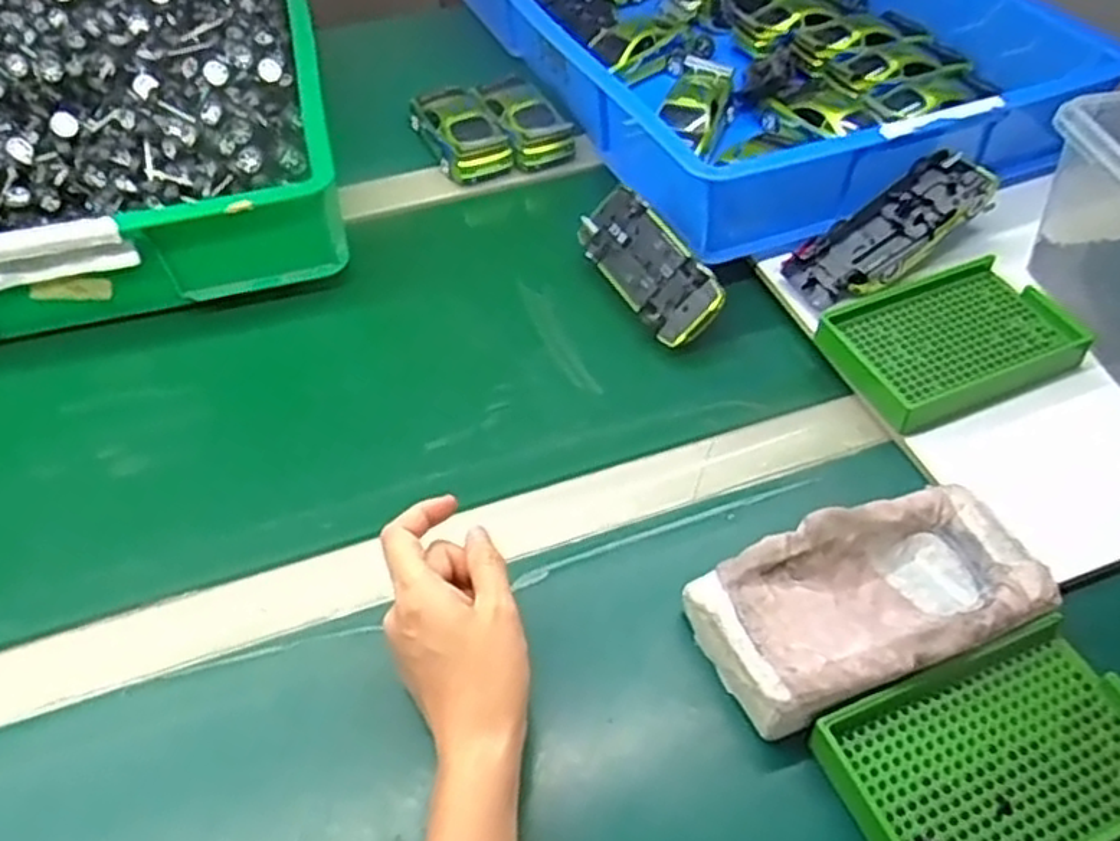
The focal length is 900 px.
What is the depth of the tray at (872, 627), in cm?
44.3
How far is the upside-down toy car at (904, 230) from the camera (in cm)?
59.9
